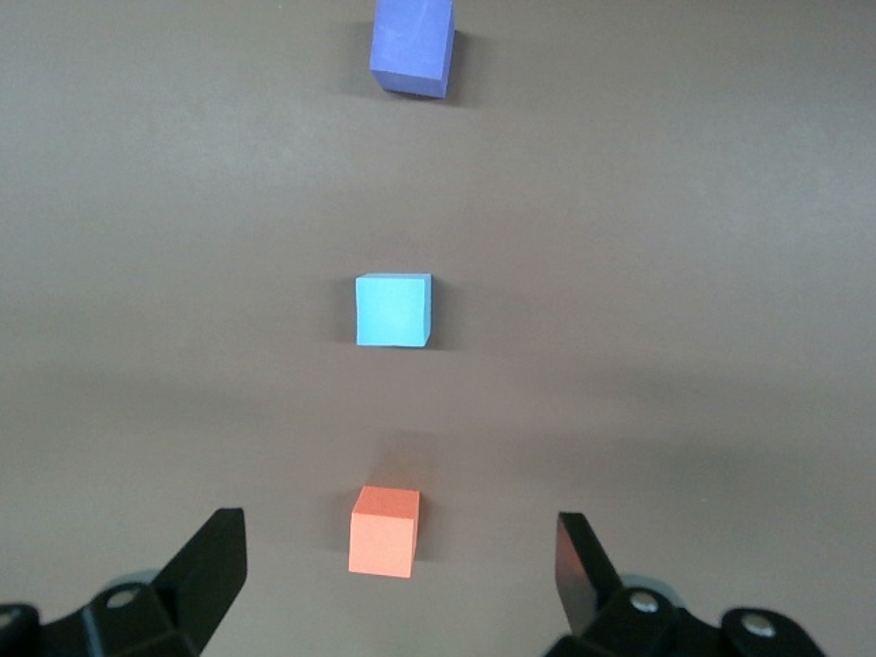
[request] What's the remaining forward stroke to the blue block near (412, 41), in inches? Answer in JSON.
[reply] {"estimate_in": 11.5}
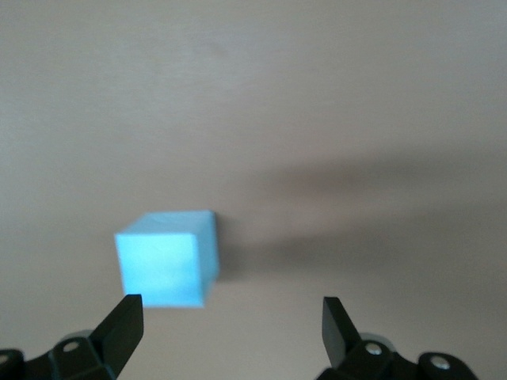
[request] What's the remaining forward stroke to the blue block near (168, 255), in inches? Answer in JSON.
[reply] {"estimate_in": 1.9}
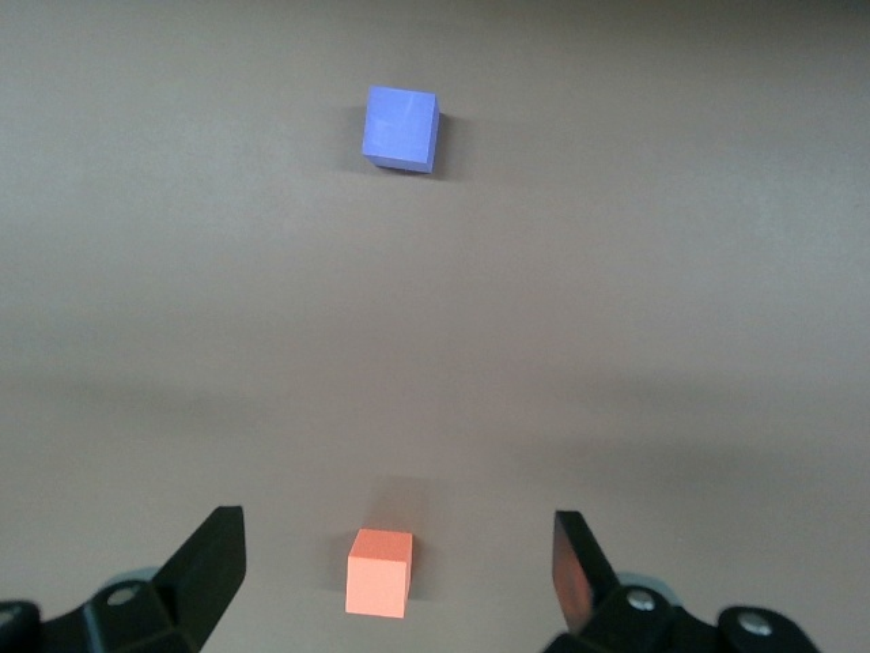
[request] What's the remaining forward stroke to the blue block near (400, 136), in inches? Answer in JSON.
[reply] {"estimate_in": 13.1}
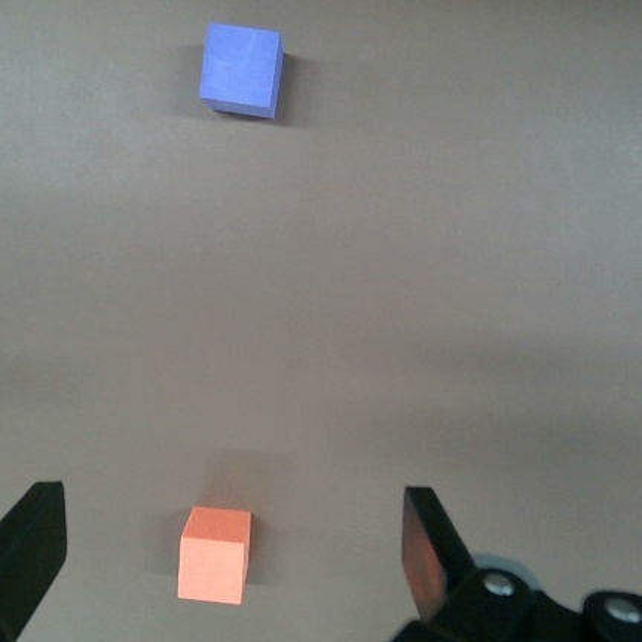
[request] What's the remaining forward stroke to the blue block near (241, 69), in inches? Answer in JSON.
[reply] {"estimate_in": 13.1}
